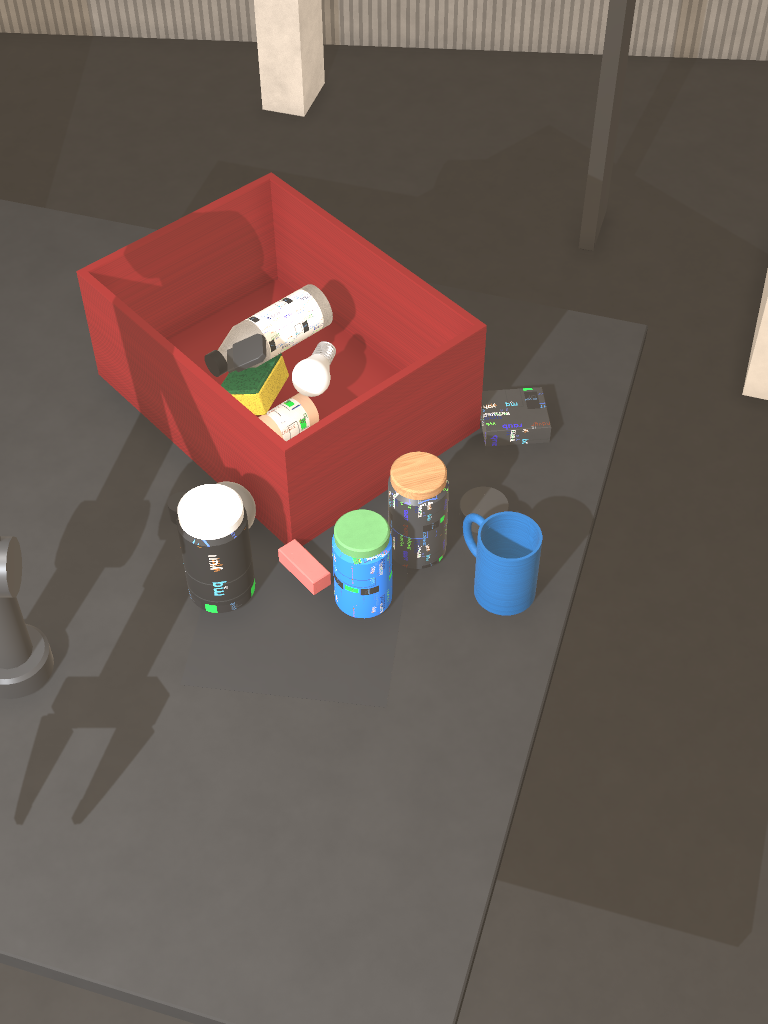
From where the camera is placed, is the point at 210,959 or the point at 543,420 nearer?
the point at 210,959

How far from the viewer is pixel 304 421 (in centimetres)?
171.4

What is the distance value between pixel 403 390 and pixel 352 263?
0.849 feet

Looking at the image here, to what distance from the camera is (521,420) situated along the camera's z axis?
1.72 metres

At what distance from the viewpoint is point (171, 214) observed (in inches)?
131.97

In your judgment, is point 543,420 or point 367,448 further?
point 543,420

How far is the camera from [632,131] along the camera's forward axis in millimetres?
3568

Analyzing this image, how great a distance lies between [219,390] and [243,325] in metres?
0.17

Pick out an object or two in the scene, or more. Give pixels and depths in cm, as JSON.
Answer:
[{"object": "cylinder", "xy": [482, 504], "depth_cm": 164.1}, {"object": "jar", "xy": [362, 563], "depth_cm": 148.0}]

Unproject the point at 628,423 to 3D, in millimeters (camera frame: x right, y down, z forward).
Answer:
(503, -182, 2886)

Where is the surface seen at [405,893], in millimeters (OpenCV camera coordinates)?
(21, 366, 1343)

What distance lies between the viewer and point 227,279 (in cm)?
186.7

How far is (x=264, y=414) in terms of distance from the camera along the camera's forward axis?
170.2 cm

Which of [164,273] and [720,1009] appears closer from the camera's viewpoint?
[164,273]

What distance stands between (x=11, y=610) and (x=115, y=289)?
496 millimetres

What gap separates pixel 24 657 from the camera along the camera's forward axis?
4.835 ft

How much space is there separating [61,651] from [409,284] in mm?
593

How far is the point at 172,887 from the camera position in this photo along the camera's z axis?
134.9cm
